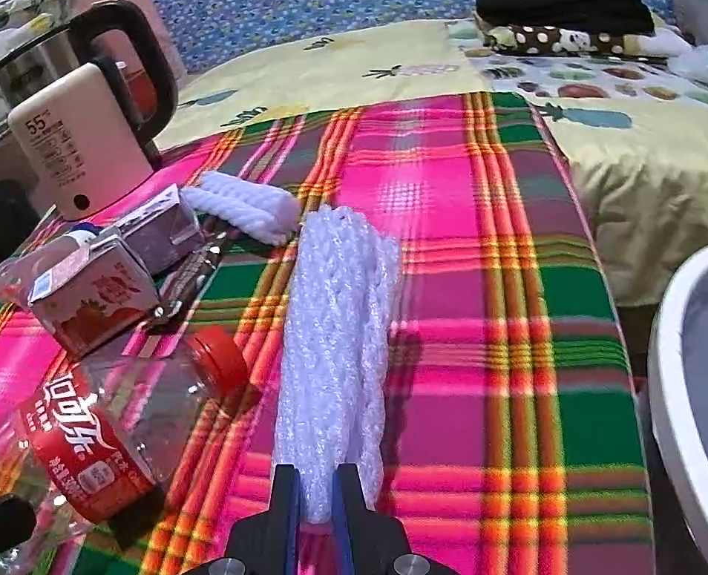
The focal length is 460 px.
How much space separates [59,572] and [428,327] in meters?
0.20

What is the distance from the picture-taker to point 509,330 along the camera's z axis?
198mm

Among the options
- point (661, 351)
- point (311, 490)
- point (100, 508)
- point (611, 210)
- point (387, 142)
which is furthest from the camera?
point (611, 210)

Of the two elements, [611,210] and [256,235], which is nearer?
[256,235]

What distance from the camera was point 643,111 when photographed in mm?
565

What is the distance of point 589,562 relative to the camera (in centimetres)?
11.4

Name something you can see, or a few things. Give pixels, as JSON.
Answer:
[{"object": "white foam net sleeve", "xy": [338, 350]}]

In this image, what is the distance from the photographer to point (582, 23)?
0.82 metres

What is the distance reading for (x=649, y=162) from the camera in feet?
1.49

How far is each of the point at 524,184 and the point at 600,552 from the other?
235mm

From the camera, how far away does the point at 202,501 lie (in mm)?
160

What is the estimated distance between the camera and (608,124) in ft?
1.77

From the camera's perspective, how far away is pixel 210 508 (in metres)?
0.16

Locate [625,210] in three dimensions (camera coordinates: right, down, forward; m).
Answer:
(0.328, -0.106, 0.483)

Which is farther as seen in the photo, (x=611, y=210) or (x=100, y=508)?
(x=611, y=210)

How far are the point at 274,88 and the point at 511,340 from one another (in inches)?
37.09

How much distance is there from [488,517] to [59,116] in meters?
0.50

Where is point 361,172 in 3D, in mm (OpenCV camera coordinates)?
(6, -89, 345)
